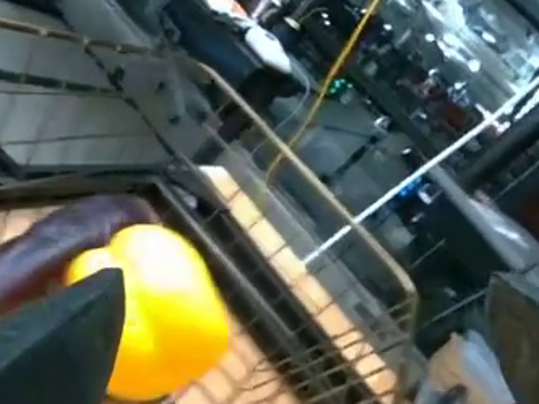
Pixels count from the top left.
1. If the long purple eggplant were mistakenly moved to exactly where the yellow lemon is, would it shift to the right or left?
right
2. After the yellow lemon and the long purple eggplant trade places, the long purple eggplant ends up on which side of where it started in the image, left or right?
right
